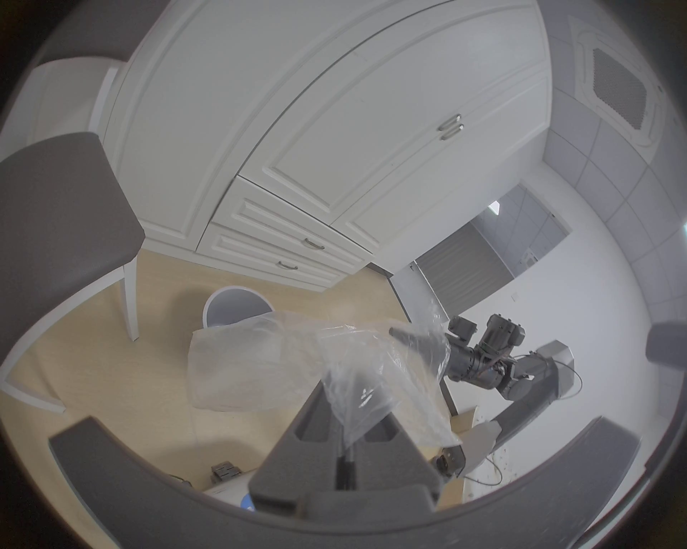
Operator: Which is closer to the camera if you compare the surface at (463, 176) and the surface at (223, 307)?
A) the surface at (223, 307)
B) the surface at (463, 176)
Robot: A
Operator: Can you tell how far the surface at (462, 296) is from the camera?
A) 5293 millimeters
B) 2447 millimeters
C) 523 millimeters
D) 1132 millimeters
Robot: A
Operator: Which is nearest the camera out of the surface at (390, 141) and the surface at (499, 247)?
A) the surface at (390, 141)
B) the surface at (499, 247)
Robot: A
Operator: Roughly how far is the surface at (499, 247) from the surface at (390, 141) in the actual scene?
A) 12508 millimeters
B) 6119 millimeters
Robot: B
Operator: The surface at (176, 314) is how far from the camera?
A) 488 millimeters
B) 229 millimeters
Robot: A
